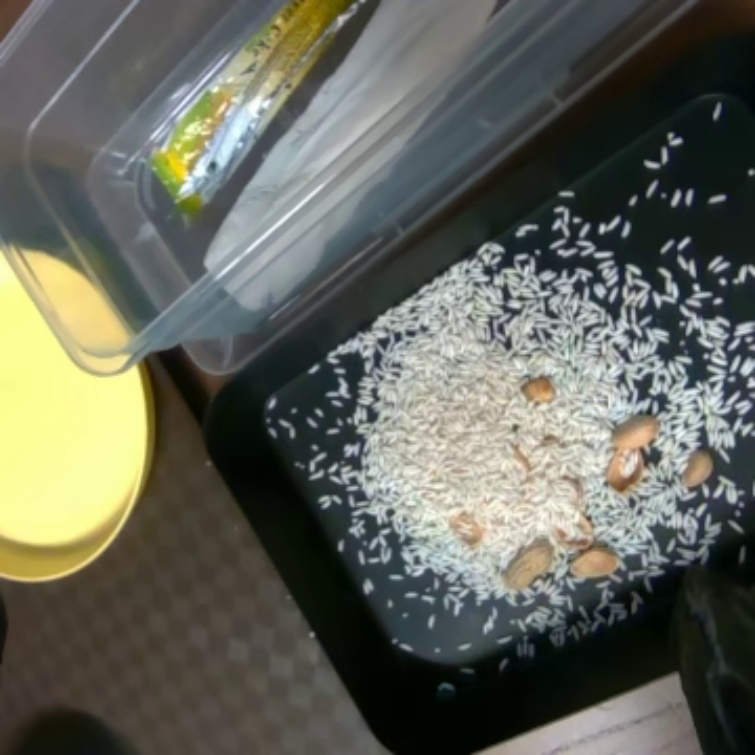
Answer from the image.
If a pan meant to centre the yellow plate located at <26, 433> went the right way but far too far, which edge of the view would the yellow plate located at <26, 433> drift toward, left or right?
=> right
If a spotlight crossed the photo starting at the left edge, would it light the yellow plate located at <26, 433> before or after lighting the centre?
=> before
